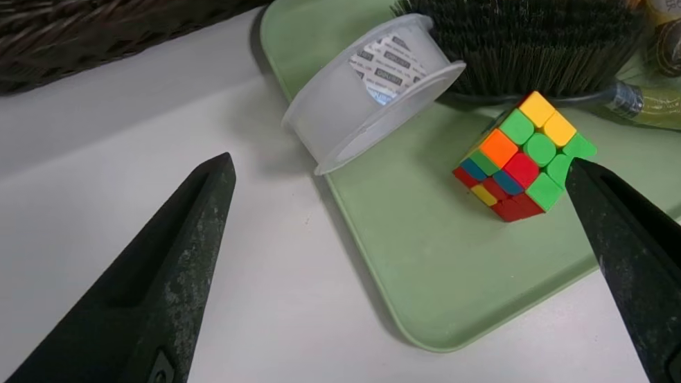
Question: Ignore everything else; how wide is the multicoloured puzzle cube? Tell me briefly.
Answer: Looks like 7.4 cm.

Question: What is the distance between the camera and the dark brown woven basket? Answer in a sentence.
Answer: I'd estimate 20.0 cm.

